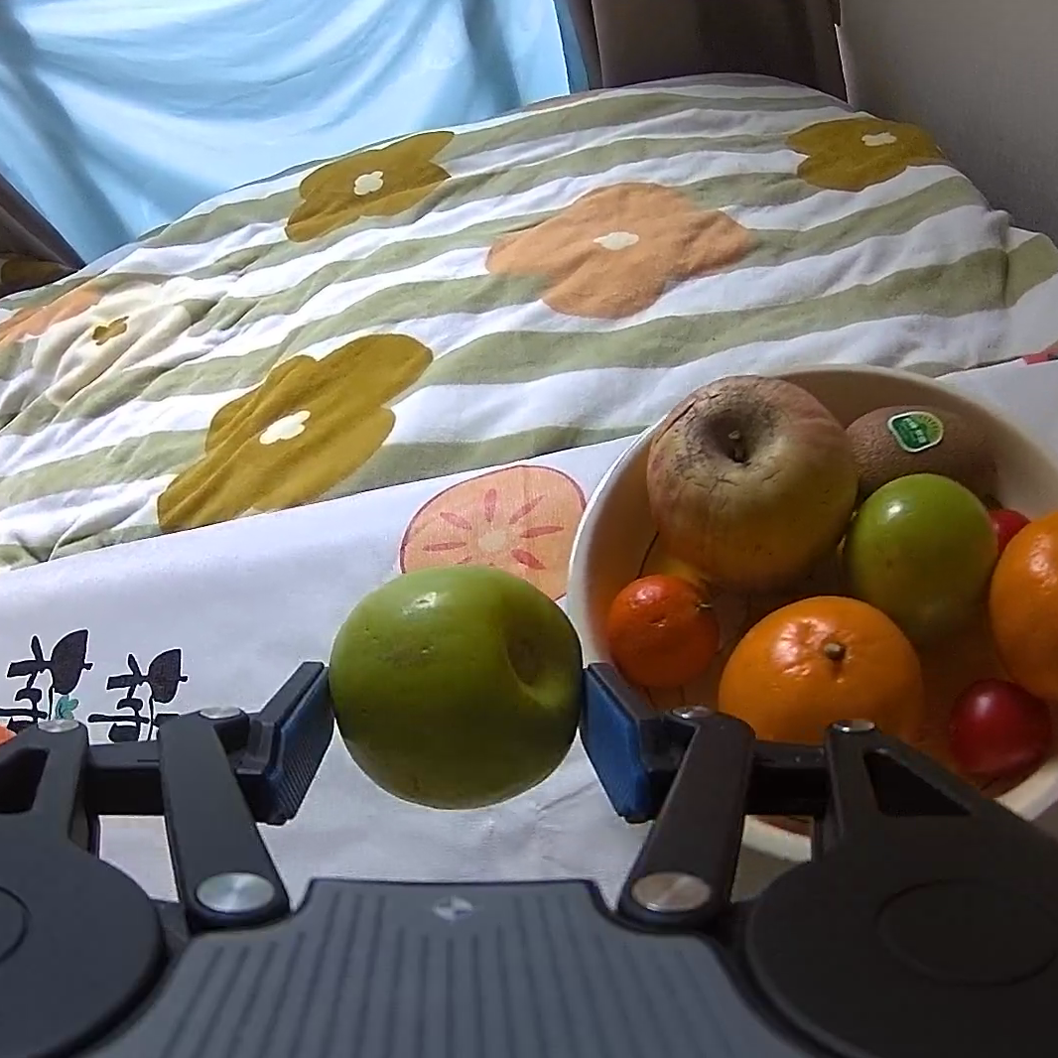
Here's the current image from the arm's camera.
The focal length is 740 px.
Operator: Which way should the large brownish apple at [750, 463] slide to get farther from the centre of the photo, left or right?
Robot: Right
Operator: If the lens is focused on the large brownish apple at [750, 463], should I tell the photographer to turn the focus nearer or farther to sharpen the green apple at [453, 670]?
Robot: Nearer
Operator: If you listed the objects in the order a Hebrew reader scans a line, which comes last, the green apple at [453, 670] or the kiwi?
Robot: The green apple
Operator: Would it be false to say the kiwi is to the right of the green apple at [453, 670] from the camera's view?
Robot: No
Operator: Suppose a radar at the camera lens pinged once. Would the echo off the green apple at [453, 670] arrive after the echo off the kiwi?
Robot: No
